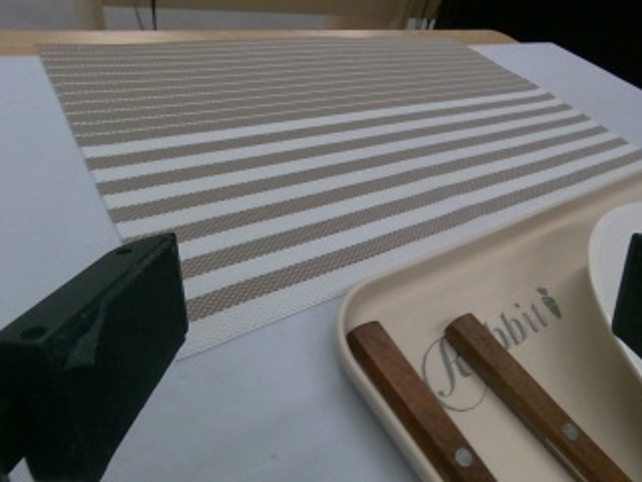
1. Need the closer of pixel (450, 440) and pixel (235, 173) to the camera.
Pixel (450, 440).
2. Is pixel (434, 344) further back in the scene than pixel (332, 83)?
No.
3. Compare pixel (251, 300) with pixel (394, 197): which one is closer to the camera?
Pixel (251, 300).
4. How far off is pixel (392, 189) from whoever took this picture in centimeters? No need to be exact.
About 28 centimeters.
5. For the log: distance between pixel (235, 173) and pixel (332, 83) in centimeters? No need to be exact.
About 16 centimeters.
